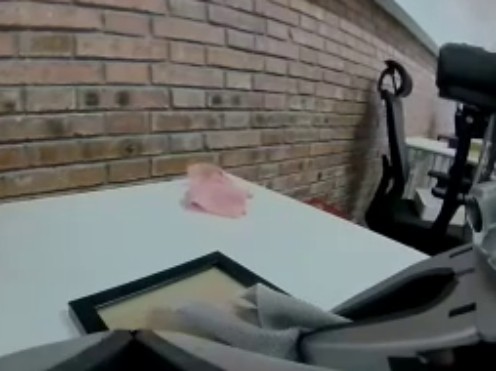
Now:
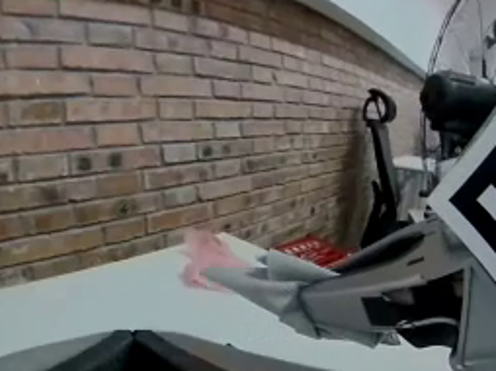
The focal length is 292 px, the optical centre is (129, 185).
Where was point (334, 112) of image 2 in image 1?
[349, 79]
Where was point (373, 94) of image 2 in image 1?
[390, 66]
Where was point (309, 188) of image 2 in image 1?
[318, 152]
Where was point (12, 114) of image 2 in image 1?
[23, 44]
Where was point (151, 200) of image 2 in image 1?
[157, 142]
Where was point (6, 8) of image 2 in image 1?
out of view
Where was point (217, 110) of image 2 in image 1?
[230, 59]
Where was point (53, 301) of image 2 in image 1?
[52, 214]
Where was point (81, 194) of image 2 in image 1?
[86, 129]
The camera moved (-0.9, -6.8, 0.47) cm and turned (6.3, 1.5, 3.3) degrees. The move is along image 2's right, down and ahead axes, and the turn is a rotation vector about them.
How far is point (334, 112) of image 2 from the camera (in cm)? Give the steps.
Same point in image 1: (349, 79)
Lens distortion: too large to triangulate
Depth: about 114.4 cm
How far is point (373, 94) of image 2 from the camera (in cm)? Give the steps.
Same point in image 1: (390, 66)
Lens distortion: too large to triangulate
Depth: about 112.3 cm
